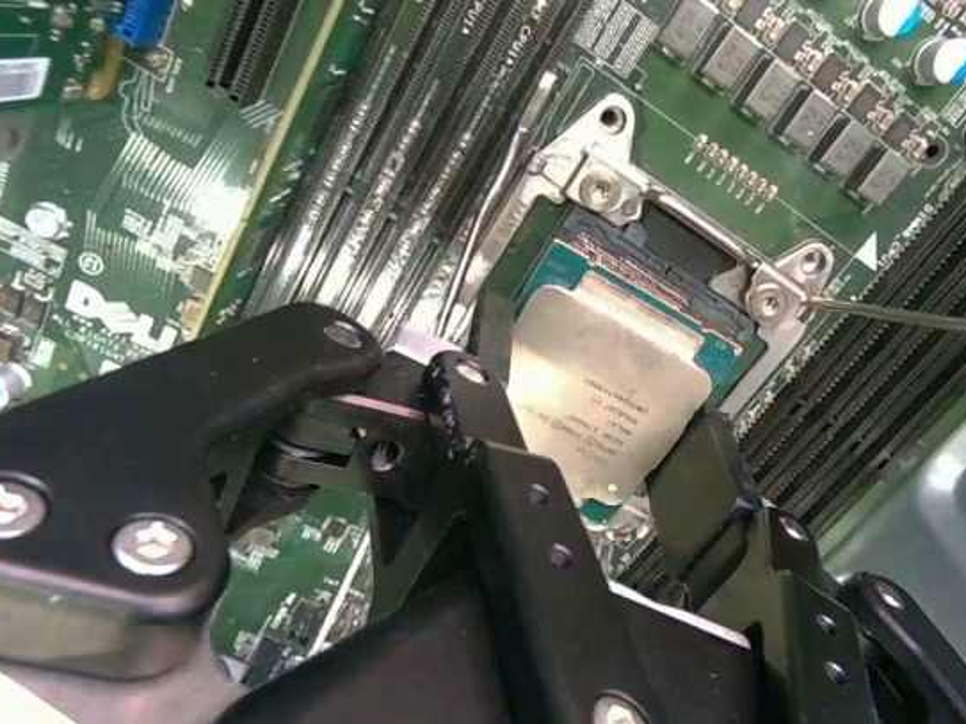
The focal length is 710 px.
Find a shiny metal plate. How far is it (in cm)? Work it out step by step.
Pixel: (609, 386)
Endpoints: (517, 331), (673, 443)
Apparent size = sqrt((673 - 517)^2 + (443 - 331)^2) = 192 px
Physical size ≈ 4.1 cm
Distance = focal length * physical size / apparent size = 710 * 4.1 / 192 = 15.2 cm
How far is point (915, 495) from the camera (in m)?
0.189
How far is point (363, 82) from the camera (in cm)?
14.1
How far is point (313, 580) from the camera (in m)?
0.205
